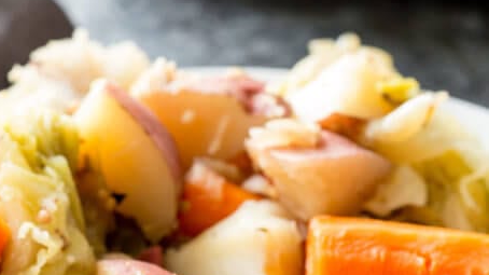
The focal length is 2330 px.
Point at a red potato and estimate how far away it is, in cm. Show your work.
Pixel: (131, 157)
Edges: (94, 83), (170, 231)
Size in the image = √((170 - 94)² + (231 - 83)²) = 166 px
Real size ≈ 4.7 cm
Depth = focal length · real size / size in the image = 2330 · 4.7 / 166 = 66.0 cm
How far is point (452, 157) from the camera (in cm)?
67.4
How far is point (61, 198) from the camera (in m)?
0.634
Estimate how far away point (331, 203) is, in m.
0.654
